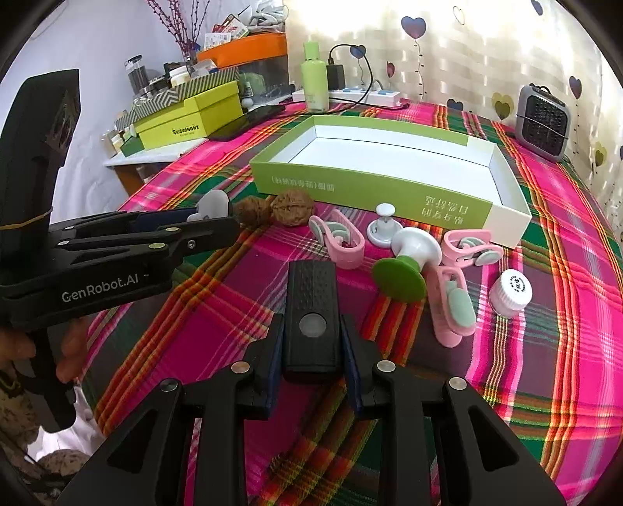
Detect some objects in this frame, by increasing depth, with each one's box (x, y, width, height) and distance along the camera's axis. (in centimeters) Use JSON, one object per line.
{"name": "pink clip", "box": [424, 265, 52, 83], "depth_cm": 11.0}
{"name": "green and white knob", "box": [372, 227, 70, 75], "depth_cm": 12.0}
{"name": "pink clip", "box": [441, 229, 62, 40], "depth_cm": 13.5}
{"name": "pink clip", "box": [308, 209, 57, 61], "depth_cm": 14.4}
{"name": "white suction hook", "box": [187, 189, 42, 32], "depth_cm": 14.7}
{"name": "white suction hook", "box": [366, 203, 37, 46], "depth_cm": 15.3}
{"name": "green and white box", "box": [250, 115, 281, 133], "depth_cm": 20.8}
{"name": "green bottle", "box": [301, 41, 28, 71], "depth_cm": 34.0}
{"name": "yellow-green shoe box", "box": [135, 81, 108, 68], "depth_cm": 38.2}
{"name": "white power strip", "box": [292, 88, 110, 20], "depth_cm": 39.4}

